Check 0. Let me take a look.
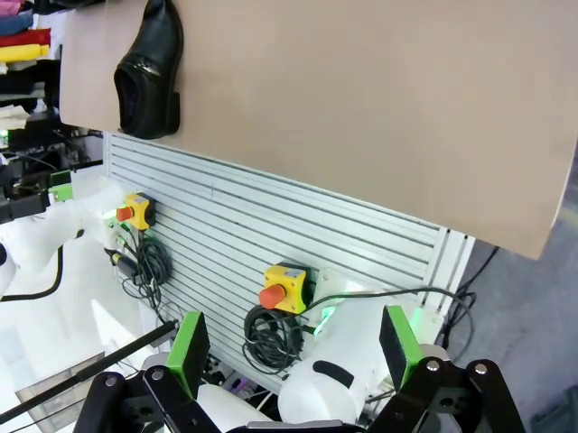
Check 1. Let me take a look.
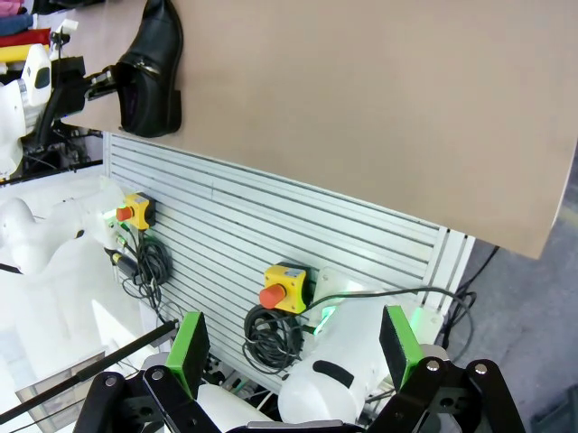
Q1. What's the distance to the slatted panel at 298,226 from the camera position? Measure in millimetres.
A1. about 620mm

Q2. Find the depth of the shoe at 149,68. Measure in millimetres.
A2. about 443mm

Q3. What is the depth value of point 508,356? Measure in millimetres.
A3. about 1108mm

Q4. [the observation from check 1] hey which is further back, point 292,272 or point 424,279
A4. point 292,272

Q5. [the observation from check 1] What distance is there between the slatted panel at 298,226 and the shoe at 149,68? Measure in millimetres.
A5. about 386mm

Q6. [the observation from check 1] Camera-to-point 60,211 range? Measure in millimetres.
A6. about 756mm

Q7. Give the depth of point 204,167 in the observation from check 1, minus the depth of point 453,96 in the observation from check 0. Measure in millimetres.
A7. 411mm

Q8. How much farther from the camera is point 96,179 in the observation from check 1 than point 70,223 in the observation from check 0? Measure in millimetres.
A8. 400mm

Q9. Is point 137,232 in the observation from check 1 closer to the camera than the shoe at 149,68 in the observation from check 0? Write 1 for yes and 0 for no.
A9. 0

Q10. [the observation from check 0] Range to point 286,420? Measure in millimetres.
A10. about 399mm

